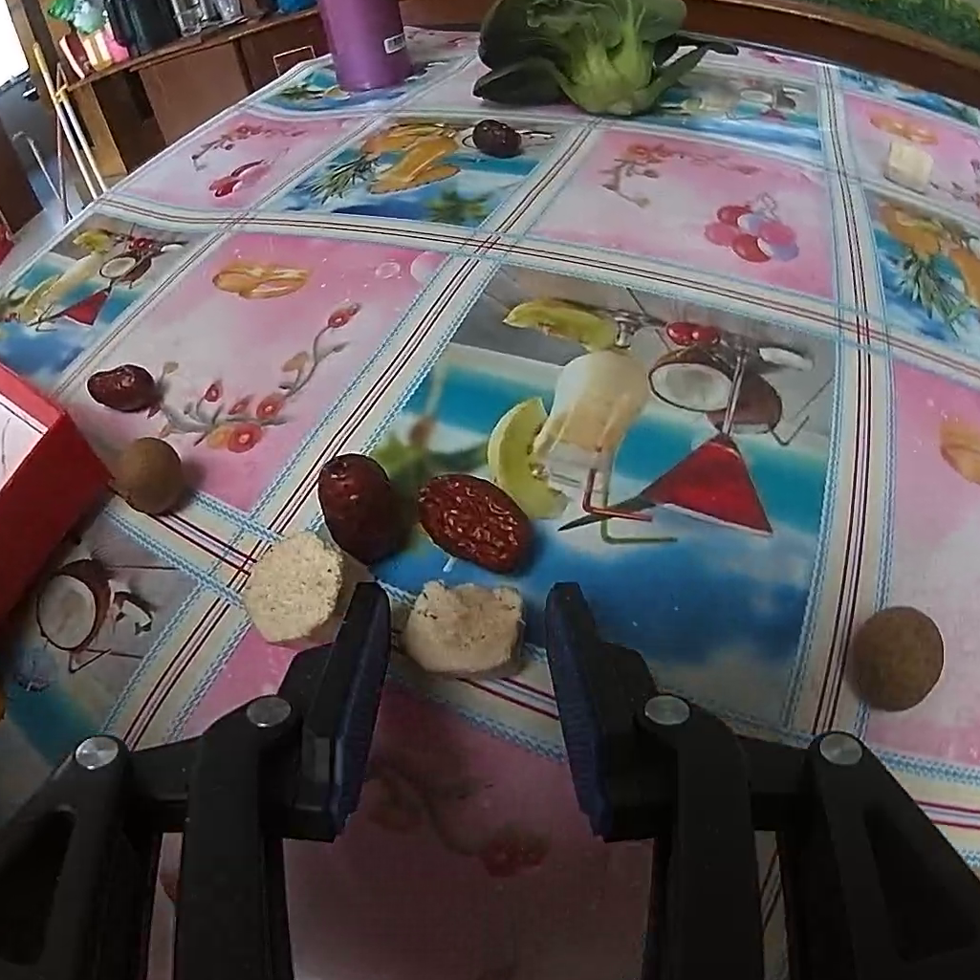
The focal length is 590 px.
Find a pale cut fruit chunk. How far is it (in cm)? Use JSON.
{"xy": [465, 628], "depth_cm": 11.5}
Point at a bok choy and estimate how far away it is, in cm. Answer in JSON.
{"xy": [598, 45], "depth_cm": 26.5}
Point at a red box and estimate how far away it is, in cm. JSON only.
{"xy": [25, 509], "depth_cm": 13.4}
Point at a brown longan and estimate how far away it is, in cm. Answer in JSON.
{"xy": [897, 654], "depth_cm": 9.3}
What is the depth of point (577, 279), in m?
0.20
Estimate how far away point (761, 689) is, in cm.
10.9
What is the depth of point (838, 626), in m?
0.11
